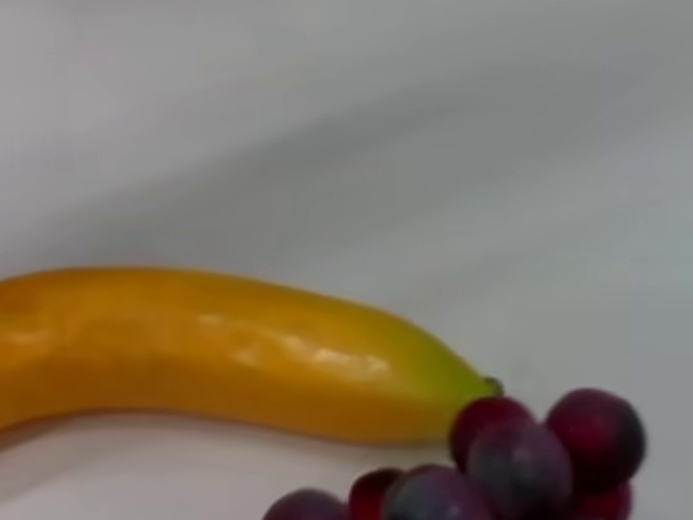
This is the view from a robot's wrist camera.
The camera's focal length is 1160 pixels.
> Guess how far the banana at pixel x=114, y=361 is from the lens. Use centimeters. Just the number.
31.2
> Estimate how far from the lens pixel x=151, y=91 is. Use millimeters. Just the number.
443
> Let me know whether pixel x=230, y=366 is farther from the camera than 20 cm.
yes
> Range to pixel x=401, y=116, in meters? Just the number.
0.433
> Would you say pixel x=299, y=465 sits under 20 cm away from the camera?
no
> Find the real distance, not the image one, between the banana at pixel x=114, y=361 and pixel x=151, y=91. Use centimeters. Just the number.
16.0
